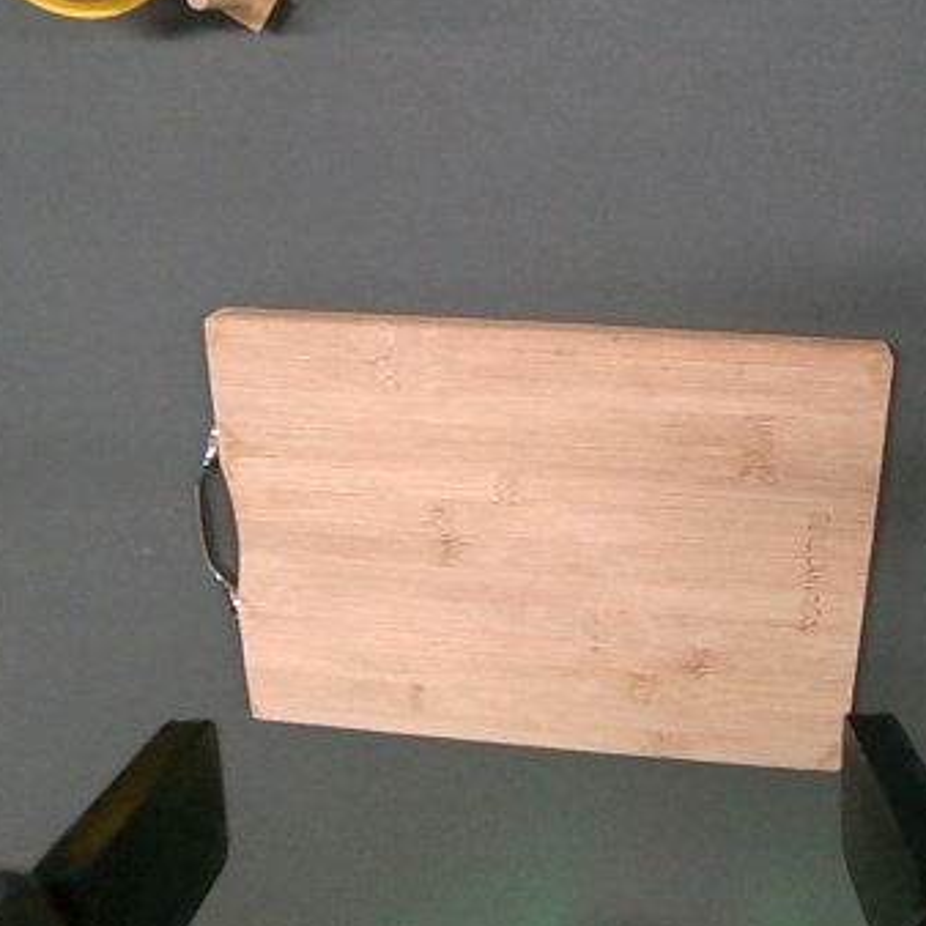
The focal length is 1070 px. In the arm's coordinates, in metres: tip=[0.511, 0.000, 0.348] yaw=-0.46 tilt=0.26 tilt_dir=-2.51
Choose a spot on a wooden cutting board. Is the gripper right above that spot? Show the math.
Wooden cutting board: at (584, 538)
Going straight down, the gripper lands at: (671, 281)
Offset right in the image ~ -0.043 m
Offset up in the image ~ -0.130 m
Image right, in the arm's axes = (cos(yaw), sin(yaw)) = (cos(-0.46), sin(-0.46)) = (0.896, -0.444)
Image up, in the arm's axes = (-sin(yaw), cos(yaw)) = (0.444, 0.896)
Move = offset right * image right + offset up * image up = -0.043 * (0.896, -0.444) + (-0.130) * (0.444, 0.896) = (-0.096, -0.097) m
Goal = tip + move = (0.511, 0.000) + (-0.096, -0.097) = (0.415, -0.097) m
Distance to move = sqrt((-0.096)**2 + (-0.097)**2) = 0.136 m
Lined up (within 0.02 m)? 0.136 >= 0.02, so no
